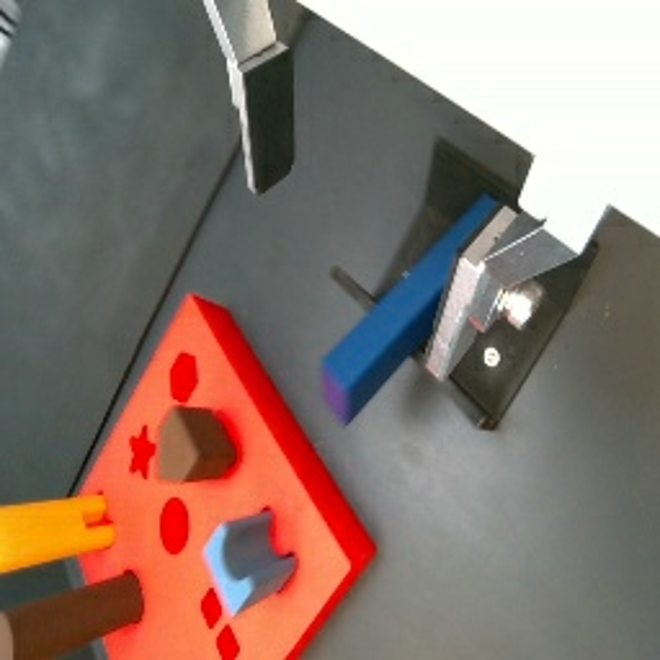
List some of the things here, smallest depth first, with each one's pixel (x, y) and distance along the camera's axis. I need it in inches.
1. blue rectangular block: [400, 320]; 9.0 in
2. light blue block: [241, 560]; 10.4 in
3. black metal bracket: [488, 380]; 11.1 in
4. brown pentagonal block: [194, 444]; 11.1 in
5. brown cylinder: [58, 625]; 11.4 in
6. orange block: [32, 534]; 12.8 in
7. red shape sorter board: [202, 357]; 14.0 in

